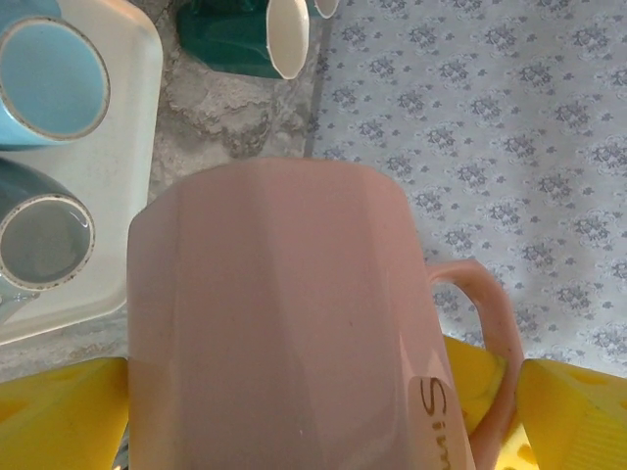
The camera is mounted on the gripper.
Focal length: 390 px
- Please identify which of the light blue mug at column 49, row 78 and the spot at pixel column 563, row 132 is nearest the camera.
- The light blue mug at column 49, row 78
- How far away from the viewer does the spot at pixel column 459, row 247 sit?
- Roughly 27.1 inches
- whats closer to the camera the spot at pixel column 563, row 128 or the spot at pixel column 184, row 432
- The spot at pixel column 184, row 432
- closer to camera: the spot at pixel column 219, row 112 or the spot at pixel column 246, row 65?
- The spot at pixel column 246, row 65
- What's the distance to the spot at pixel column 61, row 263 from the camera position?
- Roughly 8.2 inches
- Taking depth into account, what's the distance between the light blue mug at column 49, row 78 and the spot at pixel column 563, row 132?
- Roughly 27.1 inches
